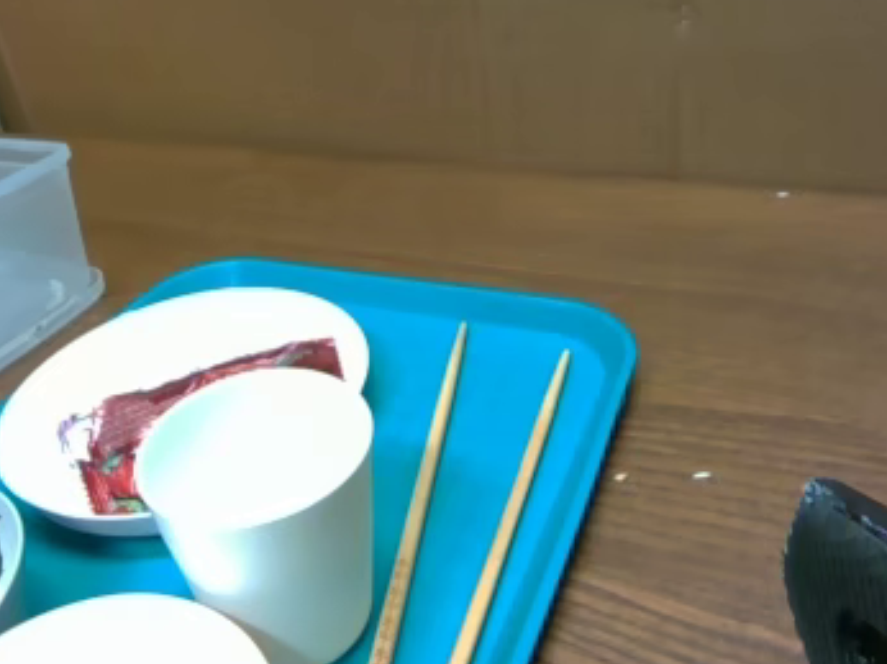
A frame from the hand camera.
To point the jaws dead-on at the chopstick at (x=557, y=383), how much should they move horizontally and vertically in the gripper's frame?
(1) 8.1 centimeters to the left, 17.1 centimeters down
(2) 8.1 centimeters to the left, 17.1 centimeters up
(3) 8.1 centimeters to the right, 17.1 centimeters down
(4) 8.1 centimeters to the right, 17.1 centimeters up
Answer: 3
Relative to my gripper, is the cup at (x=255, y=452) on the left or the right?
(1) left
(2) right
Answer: 1
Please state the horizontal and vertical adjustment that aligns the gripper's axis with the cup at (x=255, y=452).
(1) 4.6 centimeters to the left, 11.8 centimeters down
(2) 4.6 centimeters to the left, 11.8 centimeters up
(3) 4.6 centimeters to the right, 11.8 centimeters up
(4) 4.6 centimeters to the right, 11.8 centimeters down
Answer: 1
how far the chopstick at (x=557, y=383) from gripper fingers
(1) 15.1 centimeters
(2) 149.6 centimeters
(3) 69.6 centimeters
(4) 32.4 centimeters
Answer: 4
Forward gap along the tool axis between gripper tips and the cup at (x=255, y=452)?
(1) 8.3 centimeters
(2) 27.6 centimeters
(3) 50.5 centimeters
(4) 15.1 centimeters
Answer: 4
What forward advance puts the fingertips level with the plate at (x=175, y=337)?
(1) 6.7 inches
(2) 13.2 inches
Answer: 2
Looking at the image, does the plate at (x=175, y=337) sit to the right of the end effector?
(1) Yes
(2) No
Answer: 2
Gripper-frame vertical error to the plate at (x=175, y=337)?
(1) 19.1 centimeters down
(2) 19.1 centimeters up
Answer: 1
